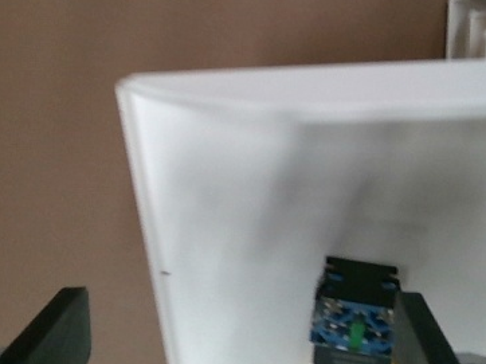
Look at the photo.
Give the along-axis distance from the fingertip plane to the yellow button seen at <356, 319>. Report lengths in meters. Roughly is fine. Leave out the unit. 0.04
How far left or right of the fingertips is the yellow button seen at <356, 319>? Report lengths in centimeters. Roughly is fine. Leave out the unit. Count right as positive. +4
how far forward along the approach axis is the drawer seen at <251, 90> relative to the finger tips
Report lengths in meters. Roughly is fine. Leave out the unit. 0.02
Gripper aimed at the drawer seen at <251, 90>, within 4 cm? nope
